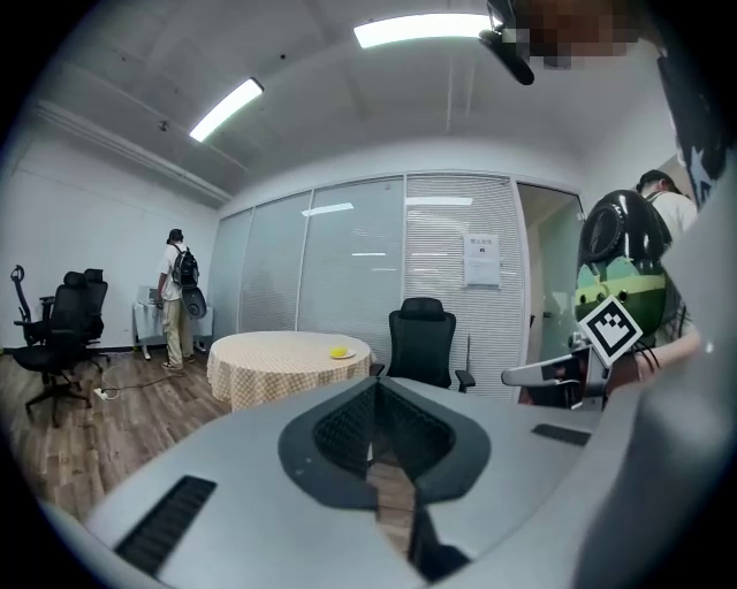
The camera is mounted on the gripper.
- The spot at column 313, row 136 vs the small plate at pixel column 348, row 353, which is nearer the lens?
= small plate at pixel column 348, row 353
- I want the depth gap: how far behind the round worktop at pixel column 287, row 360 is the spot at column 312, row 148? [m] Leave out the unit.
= 1.19
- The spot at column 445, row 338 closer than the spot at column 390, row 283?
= yes
